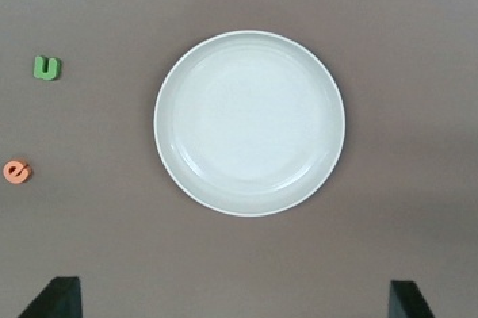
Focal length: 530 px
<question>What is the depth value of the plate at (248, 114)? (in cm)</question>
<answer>56.3</answer>
